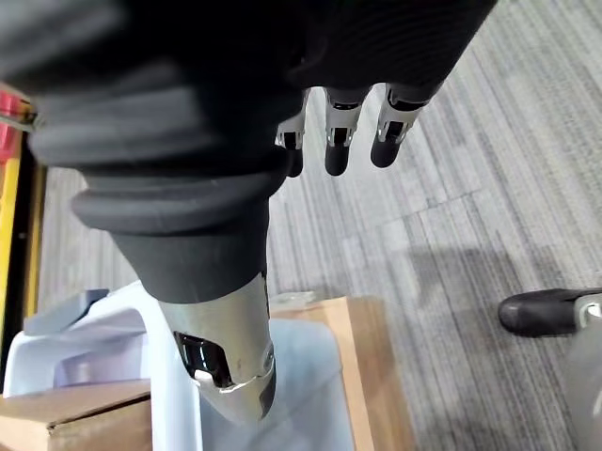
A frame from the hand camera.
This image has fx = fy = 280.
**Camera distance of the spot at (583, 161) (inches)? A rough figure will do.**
19 in

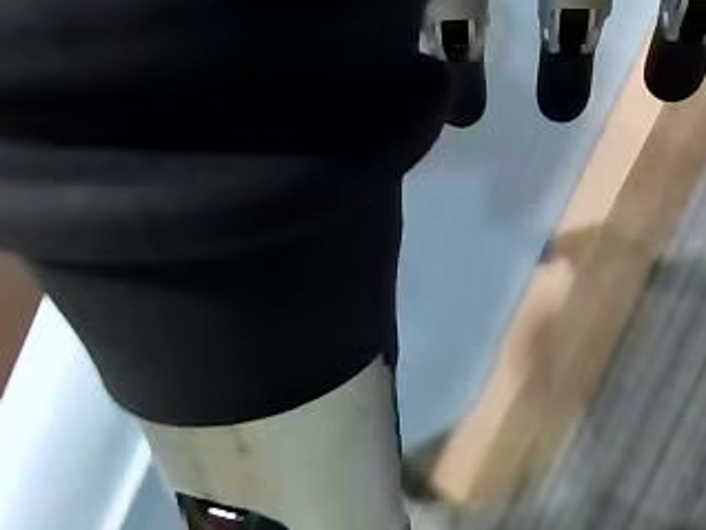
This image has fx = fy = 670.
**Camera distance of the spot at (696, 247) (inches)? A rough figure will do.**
21 in

